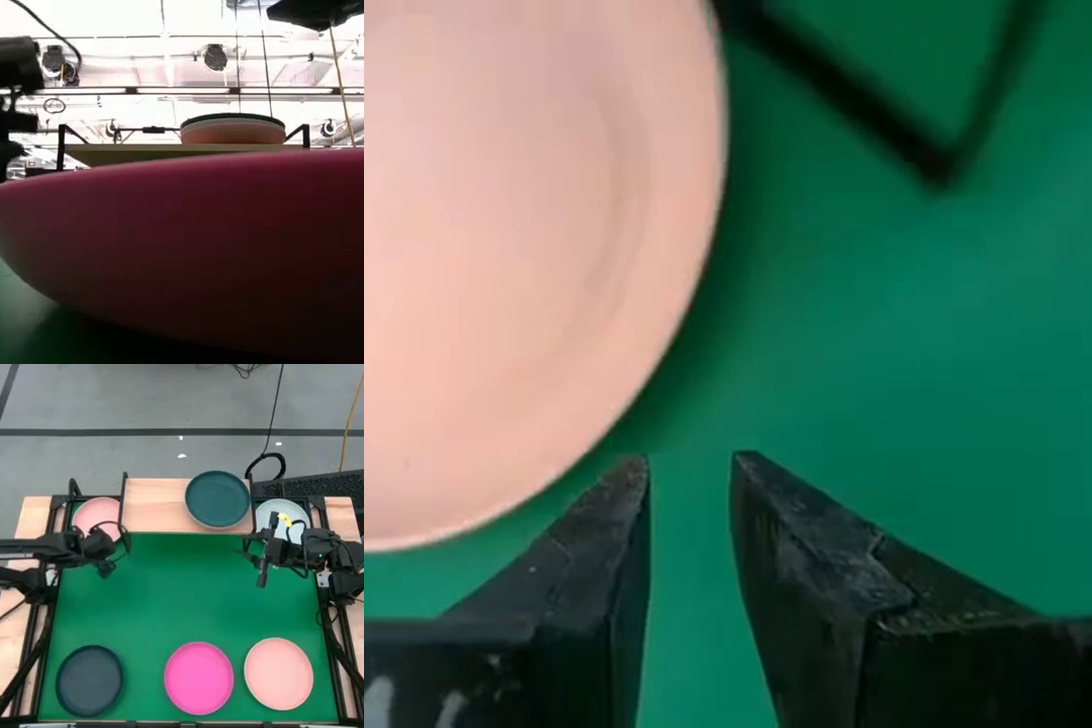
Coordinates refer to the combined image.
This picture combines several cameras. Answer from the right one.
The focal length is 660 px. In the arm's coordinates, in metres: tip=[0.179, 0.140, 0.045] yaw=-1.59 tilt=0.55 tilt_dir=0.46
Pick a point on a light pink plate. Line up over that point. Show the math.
Light pink plate: at (397, 256)
Spot straight below the gripper: (740, 475)
Offset right in the image ~ -0.107 m
Offset up in the image ~ 0.068 m
Image right, in the arm's axes = (cos(yaw), sin(yaw)) = (cos(-1.59), sin(-1.59)) = (-0.019, -1.000)
Image up, in the arm's axes = (-sin(yaw), cos(yaw)) = (1.000, -0.019)
Move = offset right * image right + offset up * image up = -0.107 * (-0.019, -1.000) + 0.068 * (1.000, -0.019) = (0.070, 0.106) m
Goal = tip + move = (0.179, 0.140) + (0.070, 0.106) = (0.249, 0.246) m
Length of the move = sqrt(0.070**2 + 0.106**2) = 0.127 m
Lined up already (within 0.02 m)? 0.127 >= 0.02, so no
